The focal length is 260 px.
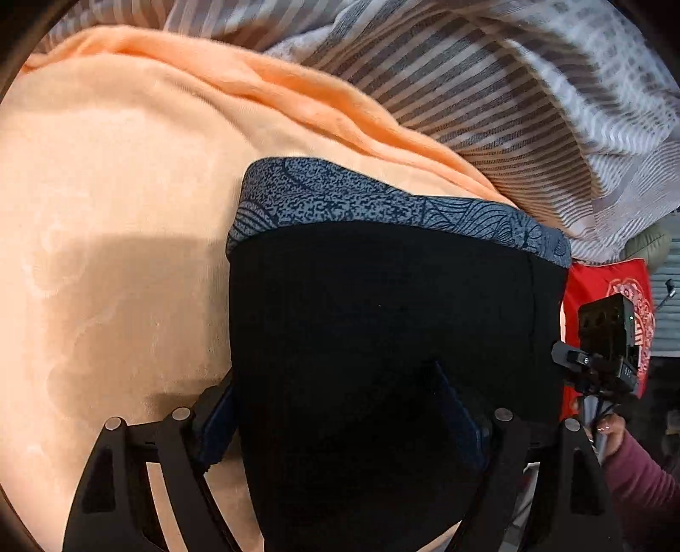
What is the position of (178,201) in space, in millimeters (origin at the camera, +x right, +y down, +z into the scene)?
(-77, -42, 101)

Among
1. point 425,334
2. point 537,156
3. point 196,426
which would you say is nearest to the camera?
point 196,426

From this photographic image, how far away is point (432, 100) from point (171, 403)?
24.1cm

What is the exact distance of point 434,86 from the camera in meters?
0.13

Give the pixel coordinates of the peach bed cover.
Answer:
[106, 212]

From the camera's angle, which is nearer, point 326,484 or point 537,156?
point 326,484

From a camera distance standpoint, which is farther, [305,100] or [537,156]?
[537,156]

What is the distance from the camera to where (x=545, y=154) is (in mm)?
161

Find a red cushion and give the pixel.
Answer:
(608, 289)

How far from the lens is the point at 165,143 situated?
0.307 ft

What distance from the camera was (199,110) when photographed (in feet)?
0.32

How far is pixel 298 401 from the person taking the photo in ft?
0.30

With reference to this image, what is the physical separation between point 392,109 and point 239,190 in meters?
0.13

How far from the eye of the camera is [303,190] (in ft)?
0.35

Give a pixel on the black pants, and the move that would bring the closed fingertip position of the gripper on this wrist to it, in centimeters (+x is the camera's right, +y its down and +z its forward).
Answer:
[383,319], offset (1.8, -2.2, -2.0)

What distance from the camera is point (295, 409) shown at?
0.294 feet

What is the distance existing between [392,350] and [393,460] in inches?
2.00

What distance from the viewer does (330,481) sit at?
0.09 meters

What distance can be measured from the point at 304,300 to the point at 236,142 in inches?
3.79

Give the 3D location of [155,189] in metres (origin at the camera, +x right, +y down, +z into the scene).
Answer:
(-0.087, -0.047, 0.093)

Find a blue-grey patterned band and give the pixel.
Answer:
(361,200)
